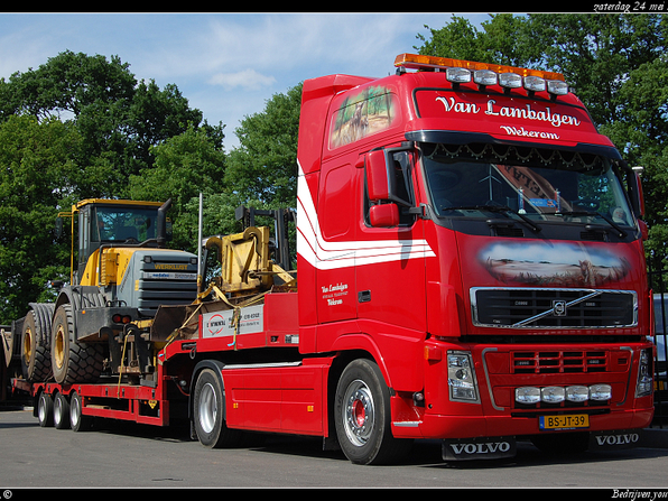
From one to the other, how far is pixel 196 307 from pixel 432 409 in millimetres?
6427

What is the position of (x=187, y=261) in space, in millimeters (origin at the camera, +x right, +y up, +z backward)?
(-2698, -207, -15906)

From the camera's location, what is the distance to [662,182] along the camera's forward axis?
1161 inches

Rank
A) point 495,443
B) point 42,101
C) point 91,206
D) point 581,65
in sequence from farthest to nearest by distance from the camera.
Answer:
point 42,101 > point 581,65 > point 91,206 > point 495,443

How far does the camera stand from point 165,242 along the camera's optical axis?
16727 millimetres

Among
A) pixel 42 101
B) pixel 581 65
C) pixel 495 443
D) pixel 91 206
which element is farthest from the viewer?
pixel 42 101

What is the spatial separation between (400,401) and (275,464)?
1909 millimetres

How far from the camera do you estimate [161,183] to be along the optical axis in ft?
142

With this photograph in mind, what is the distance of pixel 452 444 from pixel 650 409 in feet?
7.75

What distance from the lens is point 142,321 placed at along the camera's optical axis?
49.0 feet

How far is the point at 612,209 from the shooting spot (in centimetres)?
919

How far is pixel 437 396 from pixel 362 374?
1.11 metres

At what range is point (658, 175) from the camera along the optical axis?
28769mm

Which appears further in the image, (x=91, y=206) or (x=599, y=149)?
(x=91, y=206)

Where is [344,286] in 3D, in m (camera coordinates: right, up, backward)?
(0.12, -0.40, -9.53)

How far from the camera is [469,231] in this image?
329 inches

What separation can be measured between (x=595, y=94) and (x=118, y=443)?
25313 millimetres

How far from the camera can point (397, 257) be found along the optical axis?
344 inches

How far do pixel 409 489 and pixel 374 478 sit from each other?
82 cm

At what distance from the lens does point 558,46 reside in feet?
113

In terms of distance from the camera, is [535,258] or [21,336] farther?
[21,336]

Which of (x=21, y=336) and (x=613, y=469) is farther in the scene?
(x=21, y=336)

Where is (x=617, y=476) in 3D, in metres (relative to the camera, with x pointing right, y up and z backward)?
(2.56, -2.05, -7.79)
